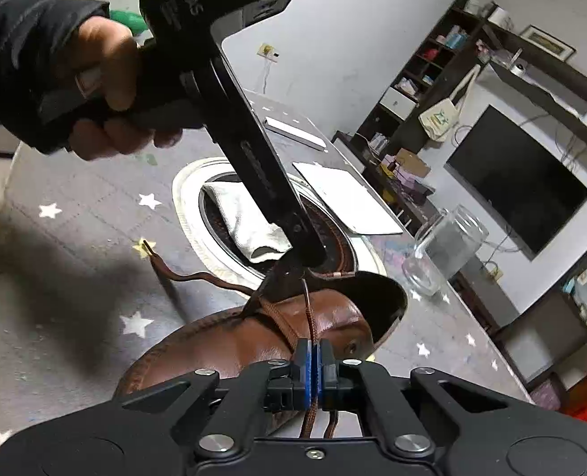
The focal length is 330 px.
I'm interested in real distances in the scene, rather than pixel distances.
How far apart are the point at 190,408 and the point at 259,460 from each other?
0.081 ft

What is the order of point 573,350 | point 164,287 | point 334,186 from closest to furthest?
point 164,287
point 334,186
point 573,350

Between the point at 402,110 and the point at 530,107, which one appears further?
the point at 402,110

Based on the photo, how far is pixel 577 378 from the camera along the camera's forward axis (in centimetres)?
140.1

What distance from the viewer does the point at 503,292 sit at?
6.419 feet

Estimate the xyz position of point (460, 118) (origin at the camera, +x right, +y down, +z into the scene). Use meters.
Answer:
(1.312, -0.982, 2.313)

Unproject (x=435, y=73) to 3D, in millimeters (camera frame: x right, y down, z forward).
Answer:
(1083, -1321, 2234)

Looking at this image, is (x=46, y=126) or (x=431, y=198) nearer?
(x=46, y=126)

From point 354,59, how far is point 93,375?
255.5 centimetres

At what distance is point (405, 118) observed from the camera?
2.384 m

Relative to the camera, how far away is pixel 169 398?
0.074 m

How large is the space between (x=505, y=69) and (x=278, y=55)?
161.3cm

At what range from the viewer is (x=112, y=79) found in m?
0.139

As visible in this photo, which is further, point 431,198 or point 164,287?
point 431,198

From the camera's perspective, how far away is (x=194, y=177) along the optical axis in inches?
16.40

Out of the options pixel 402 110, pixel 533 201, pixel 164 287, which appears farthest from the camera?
pixel 402 110

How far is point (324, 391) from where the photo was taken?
90mm

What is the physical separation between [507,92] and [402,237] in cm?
228.3

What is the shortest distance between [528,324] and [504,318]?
11.89 inches

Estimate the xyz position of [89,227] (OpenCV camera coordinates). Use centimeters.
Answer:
(-18.8, -1.3, 26.5)

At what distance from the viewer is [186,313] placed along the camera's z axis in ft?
0.844

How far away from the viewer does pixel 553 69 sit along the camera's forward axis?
1.552 metres

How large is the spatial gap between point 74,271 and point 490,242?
8.105 feet
